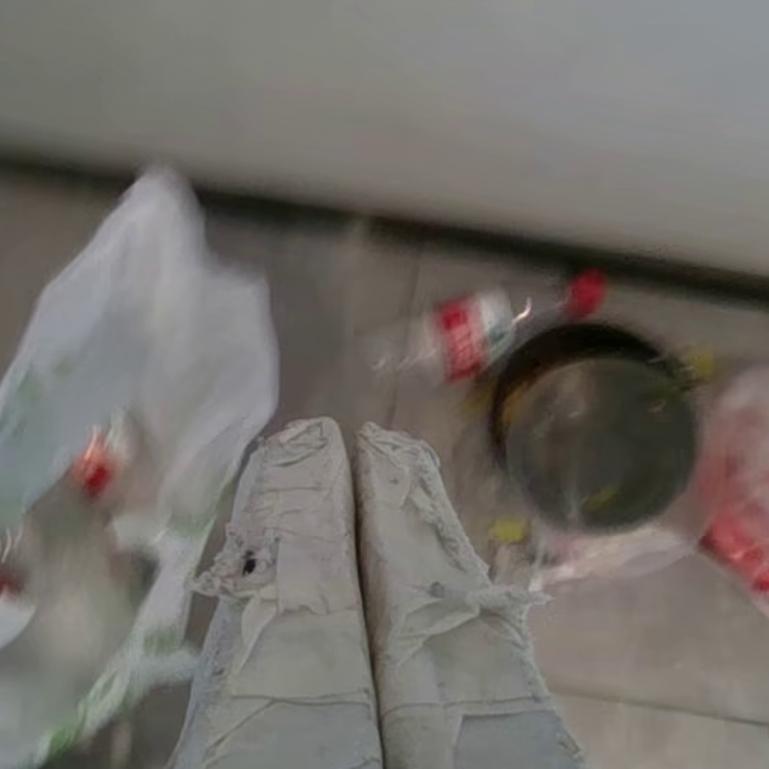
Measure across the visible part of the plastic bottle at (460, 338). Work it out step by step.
Real size ~ 20.5 cm
Endpoints: (371, 367), (603, 292)
Size in pixels = sqrt((603 - 371)**2 + (367 - 292)**2) = 244 px
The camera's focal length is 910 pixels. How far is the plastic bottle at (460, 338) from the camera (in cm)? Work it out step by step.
Depth = focal length * real size / size in pixels = 910 * 20.5 / 244 = 76.5 cm
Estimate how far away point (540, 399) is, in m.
0.723
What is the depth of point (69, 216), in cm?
80.6
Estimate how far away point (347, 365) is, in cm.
79.1
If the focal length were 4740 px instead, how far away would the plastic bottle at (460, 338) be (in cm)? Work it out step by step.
Depth = focal length * real size / size in pixels = 4740 * 20.5 / 244 = 398.2 cm
